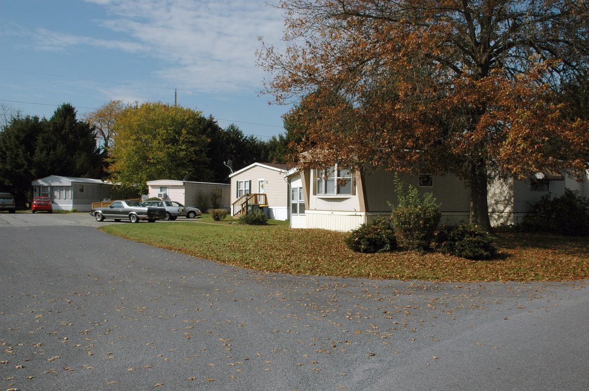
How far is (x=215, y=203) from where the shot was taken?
38.1 metres

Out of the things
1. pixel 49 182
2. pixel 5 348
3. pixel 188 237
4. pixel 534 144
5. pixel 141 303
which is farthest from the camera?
pixel 49 182

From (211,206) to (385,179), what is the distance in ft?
73.0

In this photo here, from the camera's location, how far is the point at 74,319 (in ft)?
21.0

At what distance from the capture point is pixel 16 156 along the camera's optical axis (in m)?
44.3

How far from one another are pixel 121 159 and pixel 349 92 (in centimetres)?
3427

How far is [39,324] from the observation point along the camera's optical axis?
6.07 m

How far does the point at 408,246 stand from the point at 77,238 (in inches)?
480

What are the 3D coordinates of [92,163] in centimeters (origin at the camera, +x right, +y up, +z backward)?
(-2293, 367, -5097)

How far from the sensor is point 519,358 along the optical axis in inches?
195

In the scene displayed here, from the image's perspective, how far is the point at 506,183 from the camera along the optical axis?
20828 millimetres

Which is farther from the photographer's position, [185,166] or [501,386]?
[185,166]

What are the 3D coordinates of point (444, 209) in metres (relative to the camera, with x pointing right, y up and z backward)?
(6.75, -0.65, -20.23)

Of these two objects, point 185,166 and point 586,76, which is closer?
point 586,76

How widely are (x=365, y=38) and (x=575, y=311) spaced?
8.88 m

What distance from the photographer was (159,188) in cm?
3800

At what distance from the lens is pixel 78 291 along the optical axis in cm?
825

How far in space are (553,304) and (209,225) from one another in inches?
703

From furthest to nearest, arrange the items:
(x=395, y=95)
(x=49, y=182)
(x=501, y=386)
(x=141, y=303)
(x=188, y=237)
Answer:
(x=49, y=182)
(x=188, y=237)
(x=395, y=95)
(x=141, y=303)
(x=501, y=386)

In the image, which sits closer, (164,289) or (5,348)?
(5,348)

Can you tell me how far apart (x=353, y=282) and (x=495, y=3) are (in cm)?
889

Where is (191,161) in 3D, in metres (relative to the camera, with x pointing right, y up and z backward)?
(-10.41, 3.50, -45.56)

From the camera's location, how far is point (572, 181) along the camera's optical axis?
77.2ft
